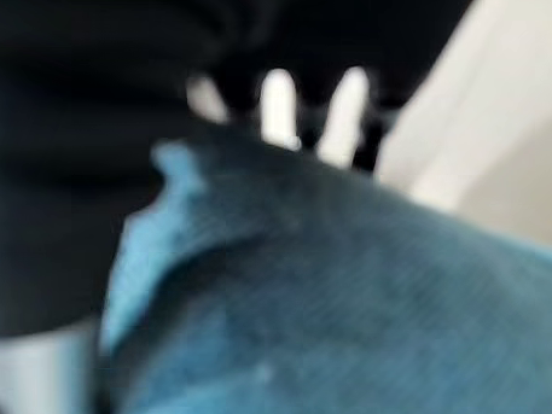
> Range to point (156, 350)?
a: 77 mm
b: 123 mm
a
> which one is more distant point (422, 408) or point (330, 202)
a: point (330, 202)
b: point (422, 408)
a
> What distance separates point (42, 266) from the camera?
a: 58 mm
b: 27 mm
a
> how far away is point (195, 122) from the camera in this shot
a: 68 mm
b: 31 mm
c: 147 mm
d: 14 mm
a
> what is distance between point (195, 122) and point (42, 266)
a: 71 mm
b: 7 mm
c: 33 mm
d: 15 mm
c
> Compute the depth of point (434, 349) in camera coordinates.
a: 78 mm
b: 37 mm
a
